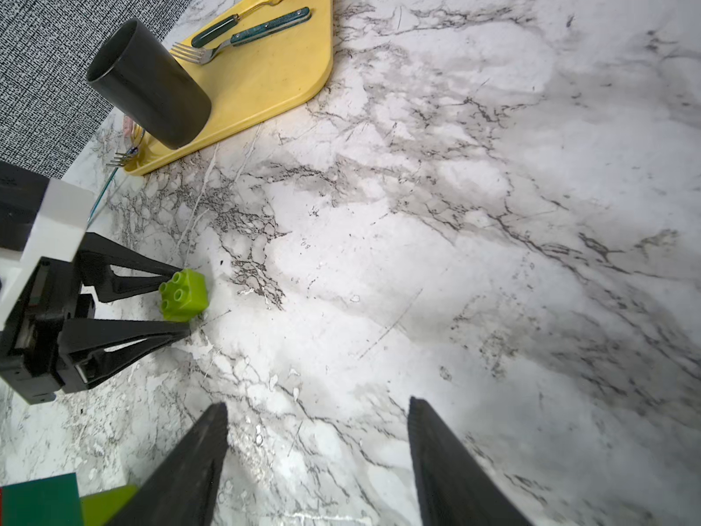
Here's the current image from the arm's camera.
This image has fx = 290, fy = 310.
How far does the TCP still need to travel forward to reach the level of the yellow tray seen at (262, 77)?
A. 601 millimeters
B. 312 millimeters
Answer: B
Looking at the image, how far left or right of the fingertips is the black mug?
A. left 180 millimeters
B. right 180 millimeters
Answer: A
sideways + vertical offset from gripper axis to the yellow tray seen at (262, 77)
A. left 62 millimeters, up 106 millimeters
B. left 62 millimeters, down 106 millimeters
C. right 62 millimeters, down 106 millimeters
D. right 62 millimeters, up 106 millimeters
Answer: A
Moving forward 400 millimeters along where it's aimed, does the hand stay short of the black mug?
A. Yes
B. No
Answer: B
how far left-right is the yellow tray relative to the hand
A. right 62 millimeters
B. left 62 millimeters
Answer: B
